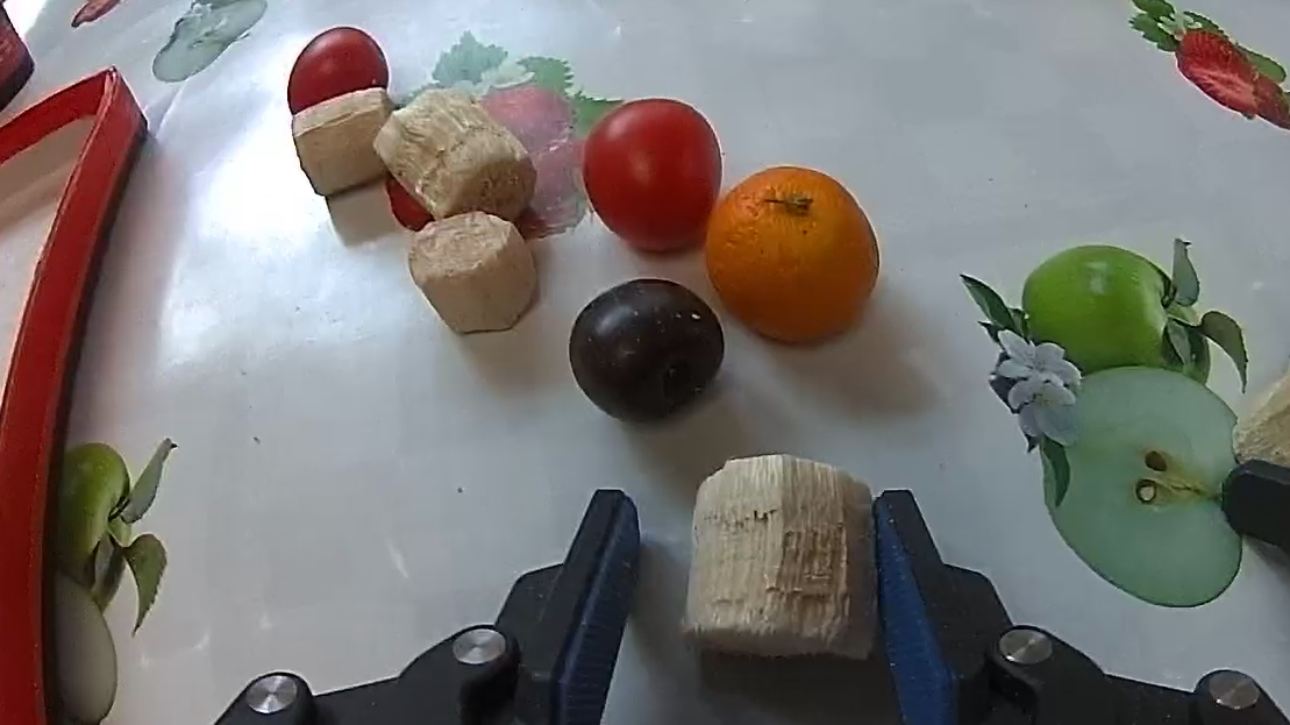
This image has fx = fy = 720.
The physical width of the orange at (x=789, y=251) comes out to 32 millimetres.
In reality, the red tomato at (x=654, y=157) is 29 millimetres wide.
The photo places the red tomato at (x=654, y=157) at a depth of 147 millimetres.
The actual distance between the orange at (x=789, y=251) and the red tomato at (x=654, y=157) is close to 38 millimetres.
